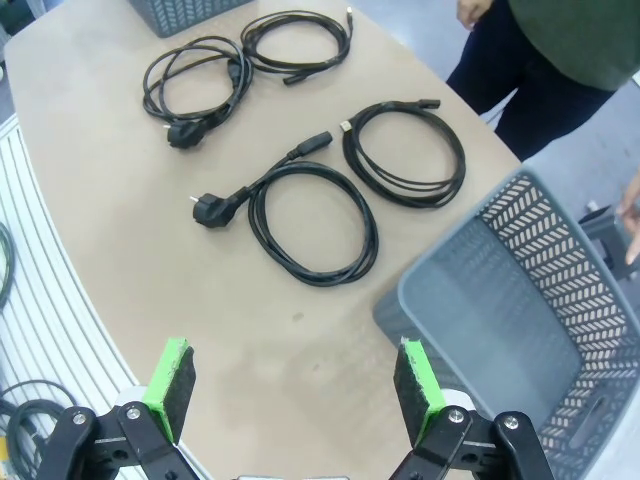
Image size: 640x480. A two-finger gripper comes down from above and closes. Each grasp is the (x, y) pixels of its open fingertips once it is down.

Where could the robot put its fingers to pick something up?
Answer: [[225, 195], [280, 220]]

